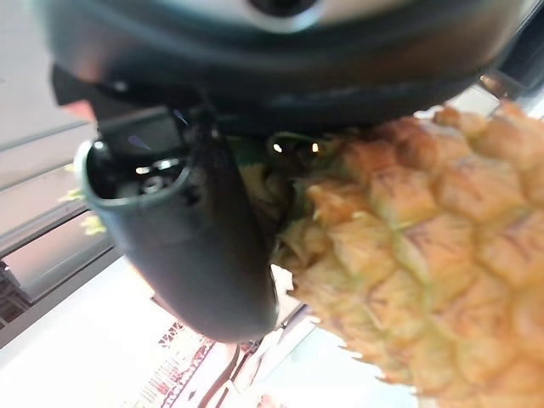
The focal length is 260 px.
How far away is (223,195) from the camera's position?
61mm

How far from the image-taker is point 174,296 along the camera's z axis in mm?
73

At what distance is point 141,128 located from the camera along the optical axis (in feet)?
0.169

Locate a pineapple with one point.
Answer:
(426, 247)

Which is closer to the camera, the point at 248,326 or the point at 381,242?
the point at 381,242

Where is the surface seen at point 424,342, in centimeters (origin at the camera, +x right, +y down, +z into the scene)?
(3.8, 3.2, 6.1)

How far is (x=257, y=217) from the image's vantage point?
76mm

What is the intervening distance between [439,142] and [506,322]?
43 mm

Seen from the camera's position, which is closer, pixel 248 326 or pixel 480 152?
pixel 480 152

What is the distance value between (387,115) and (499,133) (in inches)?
1.16

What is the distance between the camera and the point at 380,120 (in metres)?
0.064

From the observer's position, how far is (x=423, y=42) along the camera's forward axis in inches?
1.69

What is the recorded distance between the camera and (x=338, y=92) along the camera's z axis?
0.170 feet

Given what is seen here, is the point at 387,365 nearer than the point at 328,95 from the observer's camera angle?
No

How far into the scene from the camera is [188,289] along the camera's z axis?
71 mm

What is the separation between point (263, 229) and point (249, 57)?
4.8 cm

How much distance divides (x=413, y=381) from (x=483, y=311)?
1.17 inches

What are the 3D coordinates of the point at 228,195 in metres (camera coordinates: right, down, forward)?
(-0.010, -0.004, 0.062)
